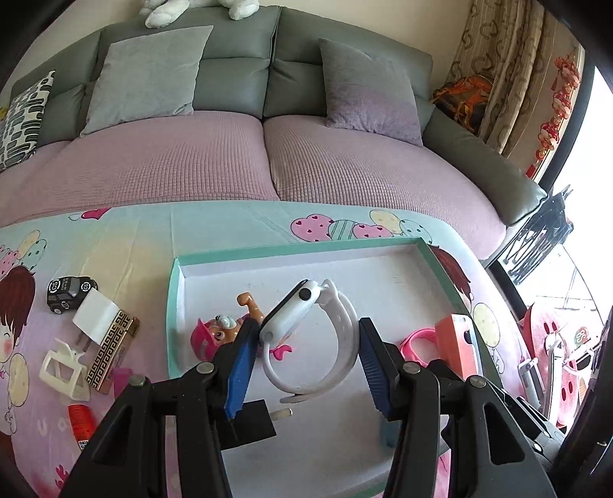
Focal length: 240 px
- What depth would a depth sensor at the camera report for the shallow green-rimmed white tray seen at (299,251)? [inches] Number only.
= 9.4
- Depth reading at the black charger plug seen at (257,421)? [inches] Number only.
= 4.7
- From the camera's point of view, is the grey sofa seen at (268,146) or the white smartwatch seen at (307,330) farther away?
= grey sofa
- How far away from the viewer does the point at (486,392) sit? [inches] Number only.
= 2.1
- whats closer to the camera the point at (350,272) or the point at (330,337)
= point at (330,337)
